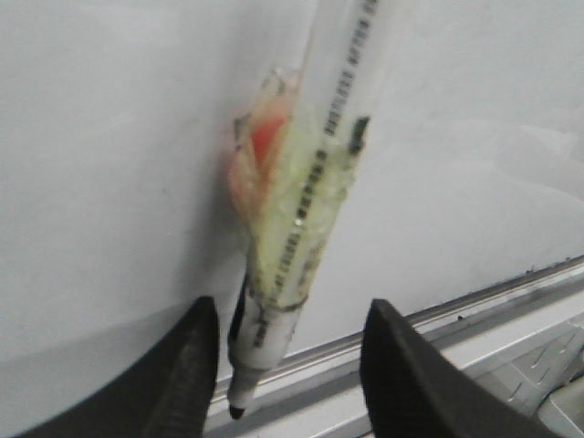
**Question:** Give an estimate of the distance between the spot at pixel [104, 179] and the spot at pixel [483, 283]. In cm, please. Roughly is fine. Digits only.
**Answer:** 17

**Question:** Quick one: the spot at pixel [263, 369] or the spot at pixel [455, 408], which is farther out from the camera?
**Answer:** spot at pixel [263, 369]

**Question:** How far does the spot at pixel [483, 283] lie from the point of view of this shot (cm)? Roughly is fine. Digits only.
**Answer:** 20

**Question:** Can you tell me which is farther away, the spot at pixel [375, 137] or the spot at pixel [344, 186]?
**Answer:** spot at pixel [375, 137]

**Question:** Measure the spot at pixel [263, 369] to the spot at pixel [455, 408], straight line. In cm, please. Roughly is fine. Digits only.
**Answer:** 5

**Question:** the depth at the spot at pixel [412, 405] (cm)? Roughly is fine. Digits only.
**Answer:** 9

